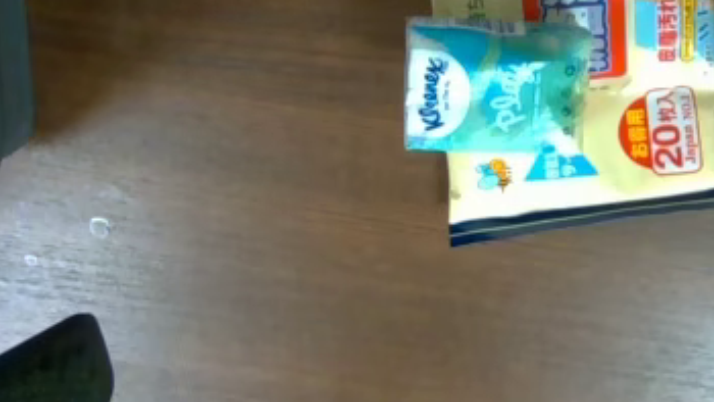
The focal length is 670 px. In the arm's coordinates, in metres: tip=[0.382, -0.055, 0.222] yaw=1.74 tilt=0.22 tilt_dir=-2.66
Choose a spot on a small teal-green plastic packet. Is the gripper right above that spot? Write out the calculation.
Small teal-green plastic packet: pixel (498, 74)
Where the gripper would land: (464, 92)
Error right in the picture ≈ 0.013 m
Error up in the picture ≈ 0.008 m
Picture right, in the arm's axes = (cos(yaw), sin(yaw)) = (cos(1.74), sin(1.74)) = (-0.168, 0.986)
Picture up, in the arm's axes = (-sin(yaw), cos(yaw)) = (-0.986, -0.168)
Move = error right × picture right + error up × picture up = 0.013 × (-0.168, 0.986) + 0.008 × (-0.986, -0.168) = (-0.010, 0.011) m
Target = tip + move = (0.382, -0.055) + (-0.010, 0.011) = (0.372, -0.044) m
Length of the move = √((-0.010)² + 0.011²) = 0.015 m
Lined up (within 0.02 m)? 0.015 < 0.02, so yes
